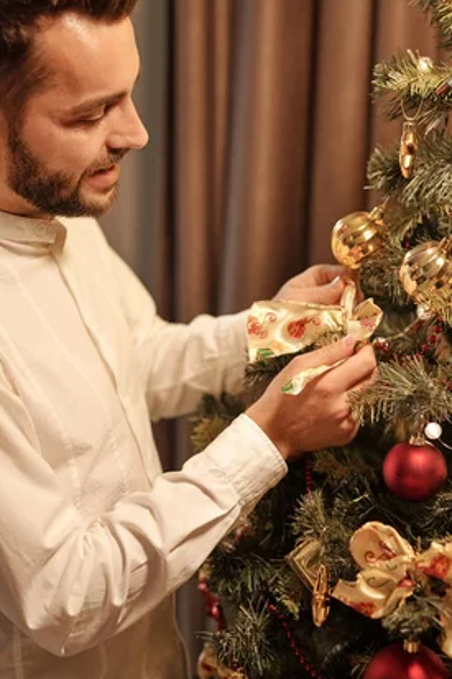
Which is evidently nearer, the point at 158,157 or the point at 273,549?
the point at 273,549

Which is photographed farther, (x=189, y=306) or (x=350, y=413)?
(x=189, y=306)

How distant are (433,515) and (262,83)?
83 cm

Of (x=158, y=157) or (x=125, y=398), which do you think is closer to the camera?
(x=125, y=398)

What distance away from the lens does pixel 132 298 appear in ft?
5.01

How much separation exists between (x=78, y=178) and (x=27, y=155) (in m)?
0.07

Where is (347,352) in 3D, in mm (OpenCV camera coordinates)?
(136, 15, 1073)

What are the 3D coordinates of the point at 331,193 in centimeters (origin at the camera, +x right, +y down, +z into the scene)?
(17, -24, 158)

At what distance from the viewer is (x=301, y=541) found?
1.08 meters

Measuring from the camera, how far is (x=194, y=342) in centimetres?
148

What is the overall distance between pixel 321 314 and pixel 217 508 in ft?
0.84

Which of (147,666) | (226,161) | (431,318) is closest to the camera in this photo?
(431,318)

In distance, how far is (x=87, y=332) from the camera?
1.28 m

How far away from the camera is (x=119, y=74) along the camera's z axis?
1151 mm

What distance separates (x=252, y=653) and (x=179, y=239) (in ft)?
2.75

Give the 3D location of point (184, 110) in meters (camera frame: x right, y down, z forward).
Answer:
(-0.07, -0.40, 1.68)

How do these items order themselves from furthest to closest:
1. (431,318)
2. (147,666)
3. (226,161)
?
1. (226,161)
2. (147,666)
3. (431,318)

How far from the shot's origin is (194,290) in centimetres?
175

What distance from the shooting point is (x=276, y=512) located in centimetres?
123

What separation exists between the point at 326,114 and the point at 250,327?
569mm

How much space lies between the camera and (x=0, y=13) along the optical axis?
3.57 ft

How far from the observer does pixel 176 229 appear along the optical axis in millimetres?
1781

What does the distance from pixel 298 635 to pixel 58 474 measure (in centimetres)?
36
